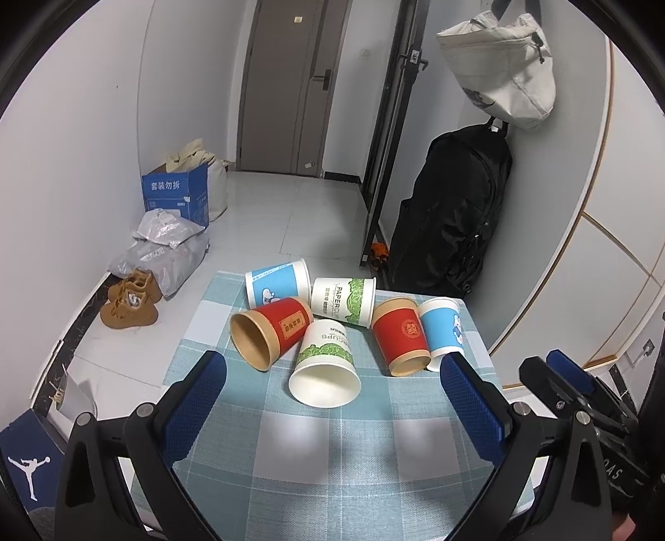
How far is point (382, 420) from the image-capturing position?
0.233 meters

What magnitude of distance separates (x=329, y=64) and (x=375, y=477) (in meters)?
2.444

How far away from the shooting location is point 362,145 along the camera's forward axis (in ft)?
6.914

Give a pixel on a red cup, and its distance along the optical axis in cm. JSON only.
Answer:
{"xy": [270, 332], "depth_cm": 23.8}

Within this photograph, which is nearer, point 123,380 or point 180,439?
point 180,439

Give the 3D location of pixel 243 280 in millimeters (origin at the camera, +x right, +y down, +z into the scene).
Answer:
(-137, 15, 378)

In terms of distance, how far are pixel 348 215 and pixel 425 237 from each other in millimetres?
1199

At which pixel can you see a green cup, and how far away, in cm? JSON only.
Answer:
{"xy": [343, 298], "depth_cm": 31.3}

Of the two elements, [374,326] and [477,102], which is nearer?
[374,326]

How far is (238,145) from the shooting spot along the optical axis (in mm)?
2055

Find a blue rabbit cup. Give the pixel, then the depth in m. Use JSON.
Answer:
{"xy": [441, 328], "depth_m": 0.285}

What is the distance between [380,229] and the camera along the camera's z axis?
1.371 metres

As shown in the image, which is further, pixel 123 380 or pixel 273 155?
pixel 273 155

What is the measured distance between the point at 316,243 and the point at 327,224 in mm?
248

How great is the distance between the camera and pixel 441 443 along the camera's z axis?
21.1 centimetres

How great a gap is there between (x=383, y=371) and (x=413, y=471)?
128 mm

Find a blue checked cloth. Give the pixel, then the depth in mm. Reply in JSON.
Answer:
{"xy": [333, 450], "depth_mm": 199}

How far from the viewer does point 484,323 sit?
0.481 m

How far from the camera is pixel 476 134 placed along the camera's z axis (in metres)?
0.419

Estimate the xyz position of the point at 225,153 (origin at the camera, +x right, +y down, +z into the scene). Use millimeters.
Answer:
(-974, -1079, 2036)

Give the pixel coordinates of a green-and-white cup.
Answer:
(325,365)

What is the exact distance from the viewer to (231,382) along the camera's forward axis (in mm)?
241

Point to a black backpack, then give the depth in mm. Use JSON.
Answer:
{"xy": [449, 216], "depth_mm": 448}
